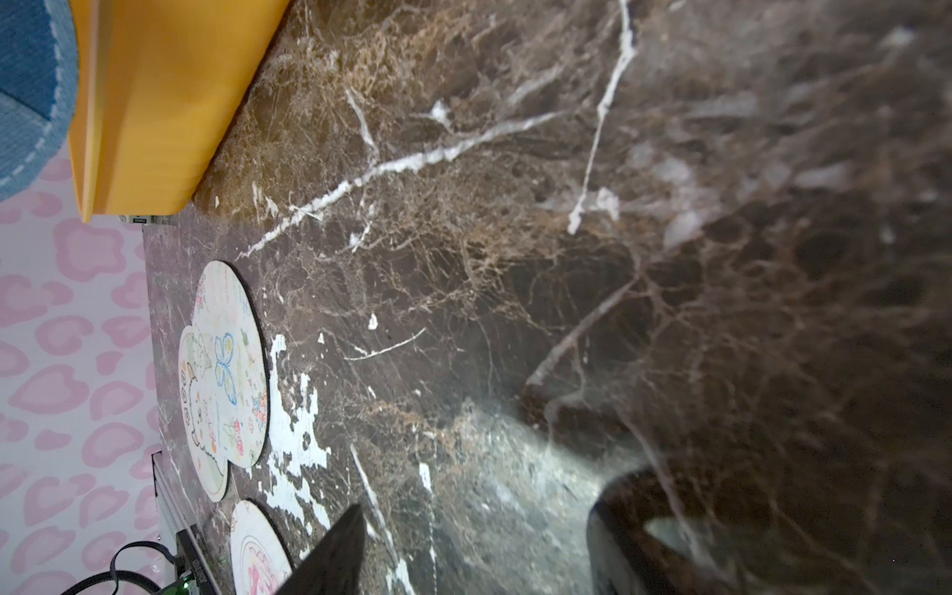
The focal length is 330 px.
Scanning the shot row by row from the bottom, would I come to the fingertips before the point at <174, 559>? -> no
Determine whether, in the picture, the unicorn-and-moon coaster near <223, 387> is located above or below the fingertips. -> above
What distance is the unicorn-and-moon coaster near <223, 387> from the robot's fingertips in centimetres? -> 30.9
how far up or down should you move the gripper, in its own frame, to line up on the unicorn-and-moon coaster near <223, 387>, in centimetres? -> 11.6 down
